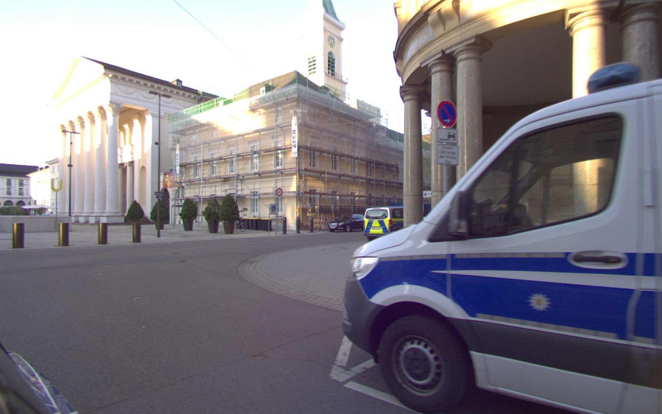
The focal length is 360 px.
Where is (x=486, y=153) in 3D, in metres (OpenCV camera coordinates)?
(1.11, -0.37, 2.58)

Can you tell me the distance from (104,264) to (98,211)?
143ft

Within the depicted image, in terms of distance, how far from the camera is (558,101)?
93.6 inches

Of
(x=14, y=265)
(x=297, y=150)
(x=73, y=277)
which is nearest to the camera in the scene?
(x=73, y=277)

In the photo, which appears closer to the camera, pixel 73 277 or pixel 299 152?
pixel 73 277

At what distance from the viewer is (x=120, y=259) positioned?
12.3 metres

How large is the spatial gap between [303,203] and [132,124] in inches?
1406

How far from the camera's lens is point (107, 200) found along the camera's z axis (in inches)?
1782

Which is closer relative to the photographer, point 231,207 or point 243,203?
point 231,207

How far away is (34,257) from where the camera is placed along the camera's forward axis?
12363mm

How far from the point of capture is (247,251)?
15.3 meters

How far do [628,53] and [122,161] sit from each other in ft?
208

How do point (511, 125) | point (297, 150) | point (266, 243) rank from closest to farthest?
1. point (511, 125)
2. point (266, 243)
3. point (297, 150)

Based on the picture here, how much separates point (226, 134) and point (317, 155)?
1126 cm

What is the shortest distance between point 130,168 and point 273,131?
3219 cm

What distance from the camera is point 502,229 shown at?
246cm

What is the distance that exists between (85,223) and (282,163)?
33.6 metres

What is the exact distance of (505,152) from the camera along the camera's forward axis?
253 centimetres

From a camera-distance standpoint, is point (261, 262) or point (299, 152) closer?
point (261, 262)

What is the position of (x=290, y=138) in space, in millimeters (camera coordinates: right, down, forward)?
(-3668, -6059, 32991)

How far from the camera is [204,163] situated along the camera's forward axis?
4021 cm

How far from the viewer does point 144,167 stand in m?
50.4

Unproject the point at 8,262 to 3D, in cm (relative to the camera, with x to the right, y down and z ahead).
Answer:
(-992, 165, 1109)
